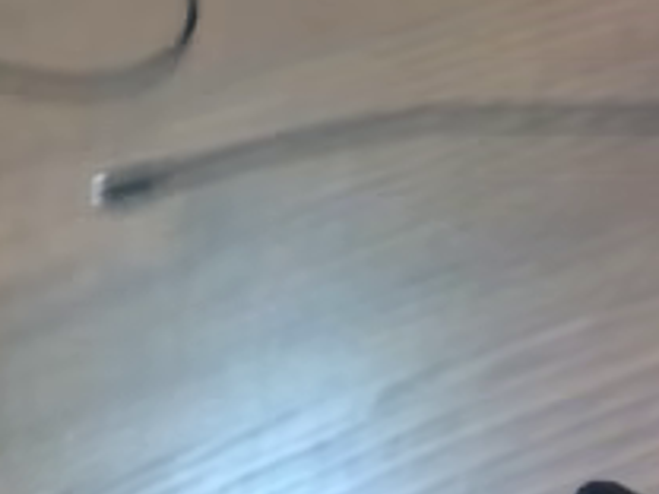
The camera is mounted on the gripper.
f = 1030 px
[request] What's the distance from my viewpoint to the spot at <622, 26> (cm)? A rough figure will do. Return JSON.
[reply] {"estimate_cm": 54}
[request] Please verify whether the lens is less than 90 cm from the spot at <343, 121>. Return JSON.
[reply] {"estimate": true}
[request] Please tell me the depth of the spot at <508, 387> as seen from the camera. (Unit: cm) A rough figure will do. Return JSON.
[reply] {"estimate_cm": 47}
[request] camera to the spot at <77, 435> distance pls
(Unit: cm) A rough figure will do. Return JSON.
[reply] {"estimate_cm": 47}
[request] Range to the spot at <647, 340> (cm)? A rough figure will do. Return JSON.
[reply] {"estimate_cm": 48}
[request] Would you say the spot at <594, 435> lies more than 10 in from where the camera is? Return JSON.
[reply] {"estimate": true}
